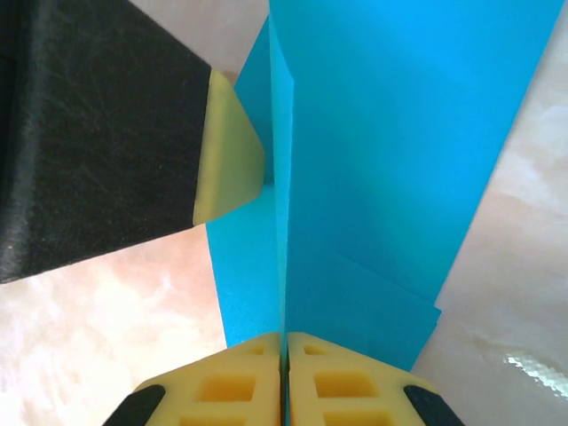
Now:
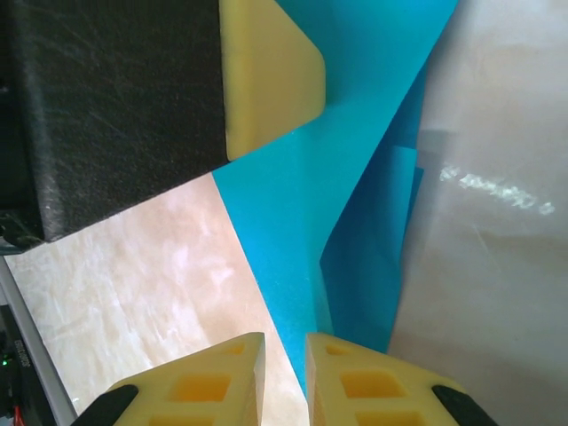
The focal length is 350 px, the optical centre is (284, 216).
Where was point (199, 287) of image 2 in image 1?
[140, 345]
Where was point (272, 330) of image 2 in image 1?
hidden
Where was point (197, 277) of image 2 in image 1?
[141, 334]
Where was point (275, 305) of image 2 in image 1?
hidden
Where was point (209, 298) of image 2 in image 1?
[154, 361]
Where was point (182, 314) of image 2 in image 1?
[106, 376]
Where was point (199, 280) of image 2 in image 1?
[142, 337]
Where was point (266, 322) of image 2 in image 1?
hidden
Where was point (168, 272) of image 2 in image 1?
[95, 322]
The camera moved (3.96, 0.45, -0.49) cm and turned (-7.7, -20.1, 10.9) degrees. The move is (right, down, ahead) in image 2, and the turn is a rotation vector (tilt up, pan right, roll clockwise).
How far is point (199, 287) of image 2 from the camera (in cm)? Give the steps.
Match in image 1: (140, 345)
Lens distortion: small
Corrected for the turn = (140, 345) rotated by (7.7, 20.1, -10.9) degrees = (292, 298)
Parallax in x = 292 - 199 = 93 px
Pixels from centre = 292 - 284 = 8 px
Depth = (focal length * move right - pixels from centre * move ahead) / parallax = (350 * 3.96 - 8 * (-0.49)) / 93 = (1386 - (-3.92)) / 93 = 1389.92 / 93 = 14.9 cm
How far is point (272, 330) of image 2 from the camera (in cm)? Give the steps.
Match in image 1: hidden, so can't triangulate
Depth: about 12.1 cm
